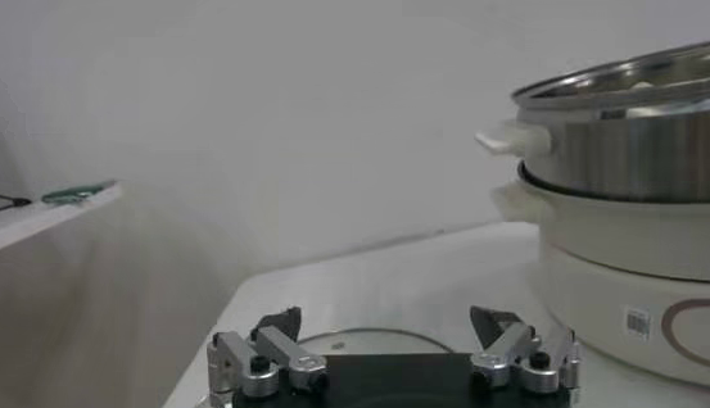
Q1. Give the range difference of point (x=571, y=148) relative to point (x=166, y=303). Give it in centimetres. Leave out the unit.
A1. -45.9

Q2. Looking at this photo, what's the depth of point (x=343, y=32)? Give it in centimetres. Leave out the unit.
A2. 62.6

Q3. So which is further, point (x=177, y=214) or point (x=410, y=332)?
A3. point (x=177, y=214)

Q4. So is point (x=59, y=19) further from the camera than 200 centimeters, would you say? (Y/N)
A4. N

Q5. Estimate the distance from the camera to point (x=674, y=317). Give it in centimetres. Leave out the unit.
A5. 27.8

